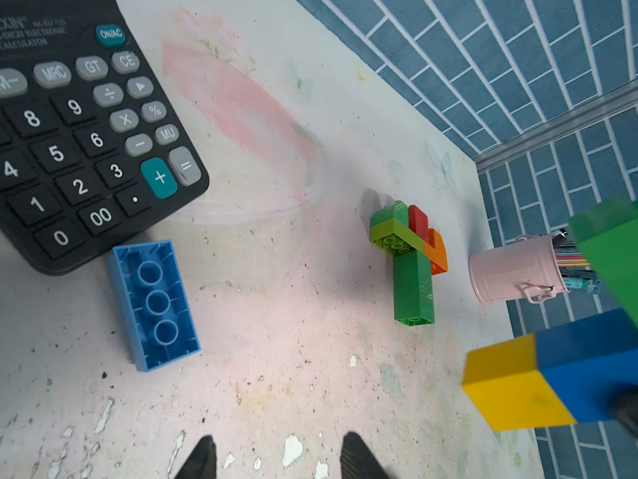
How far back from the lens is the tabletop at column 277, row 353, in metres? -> ~0.231 metres
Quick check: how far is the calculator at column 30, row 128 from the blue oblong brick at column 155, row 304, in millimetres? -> ~99 millimetres
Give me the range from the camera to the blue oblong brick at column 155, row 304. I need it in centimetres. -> ~16.8 centimetres
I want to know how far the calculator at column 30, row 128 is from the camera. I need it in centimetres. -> ~13.9 centimetres
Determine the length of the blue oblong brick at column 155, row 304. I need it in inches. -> ~2.5 inches
